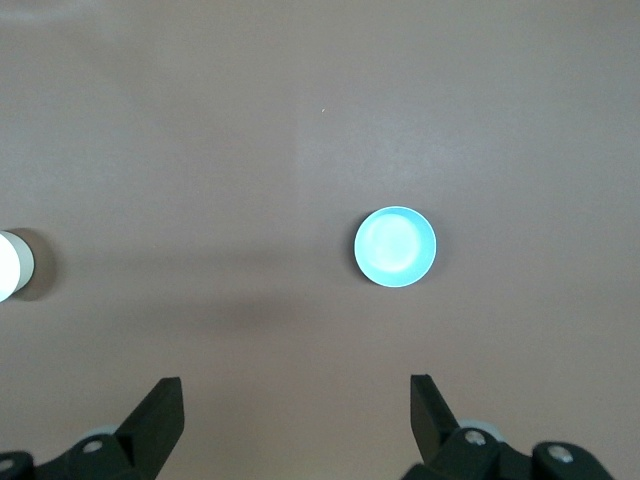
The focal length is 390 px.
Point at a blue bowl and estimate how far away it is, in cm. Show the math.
Pixel: (394, 245)
Edges: (354, 246), (435, 246)
Size in pixels = 435 - 354 = 81 px
Actual size ≈ 12.1 cm
Distance = focal length * actual size / size in pixels = 390 * 12.1 / 81 = 58.3 cm
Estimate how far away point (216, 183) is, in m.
0.609
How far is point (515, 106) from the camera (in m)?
0.586
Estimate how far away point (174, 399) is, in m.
0.141
